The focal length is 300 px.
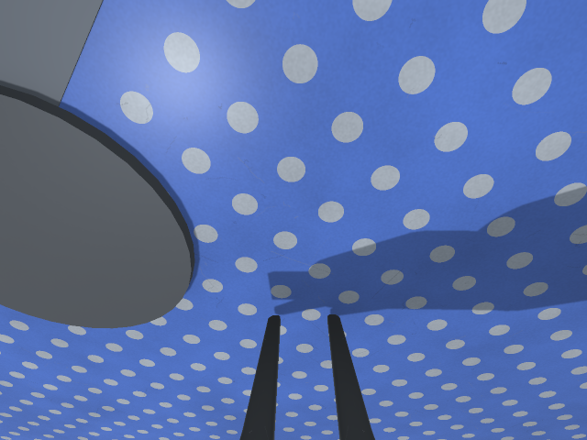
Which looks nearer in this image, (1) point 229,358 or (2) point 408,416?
(1) point 229,358

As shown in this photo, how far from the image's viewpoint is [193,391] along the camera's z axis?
0.540 ft

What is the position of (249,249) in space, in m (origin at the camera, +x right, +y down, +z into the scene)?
(-0.015, 0.010, 0.097)

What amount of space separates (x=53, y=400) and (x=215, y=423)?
98 mm

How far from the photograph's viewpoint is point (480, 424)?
0.177 meters

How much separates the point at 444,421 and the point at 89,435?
0.245m

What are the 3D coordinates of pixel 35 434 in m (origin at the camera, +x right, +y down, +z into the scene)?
(-0.192, 0.160, 0.221)

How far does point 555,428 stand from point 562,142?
0.198m

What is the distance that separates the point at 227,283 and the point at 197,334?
38 millimetres

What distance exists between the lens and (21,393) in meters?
0.176

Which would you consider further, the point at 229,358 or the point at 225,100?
the point at 229,358

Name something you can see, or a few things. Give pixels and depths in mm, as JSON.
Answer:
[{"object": "coaster", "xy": [83, 223], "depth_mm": 87}]

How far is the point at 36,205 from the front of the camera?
0.275 ft

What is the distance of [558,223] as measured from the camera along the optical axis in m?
0.086

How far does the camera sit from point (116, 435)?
0.215 metres

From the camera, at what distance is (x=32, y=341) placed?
0.138 metres

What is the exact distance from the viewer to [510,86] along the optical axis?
6.4 centimetres

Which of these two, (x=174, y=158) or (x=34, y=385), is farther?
(x=34, y=385)
